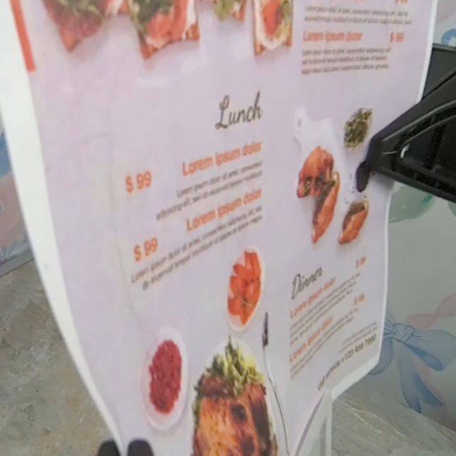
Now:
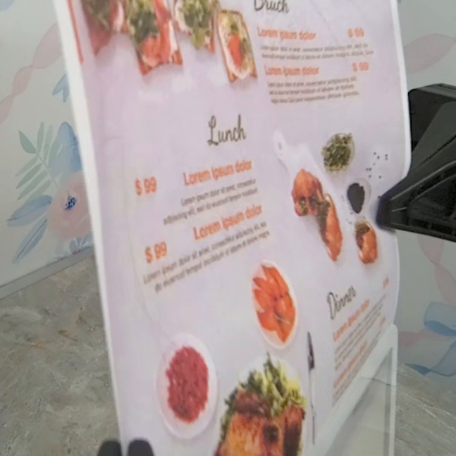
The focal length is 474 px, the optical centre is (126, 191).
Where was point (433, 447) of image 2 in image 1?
[362, 454]
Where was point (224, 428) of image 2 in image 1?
moved
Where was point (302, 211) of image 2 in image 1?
moved
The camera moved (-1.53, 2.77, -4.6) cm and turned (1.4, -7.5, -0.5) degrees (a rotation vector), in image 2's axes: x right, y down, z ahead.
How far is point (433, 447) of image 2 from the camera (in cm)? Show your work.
In image 1: (362, 454)
Lens distortion: small, but non-square pixels can throw off triangulation
Depth ≈ 58.8 cm
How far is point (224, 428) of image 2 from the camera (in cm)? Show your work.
In image 1: it moved, so can't triangulate
Depth ≈ 12.2 cm
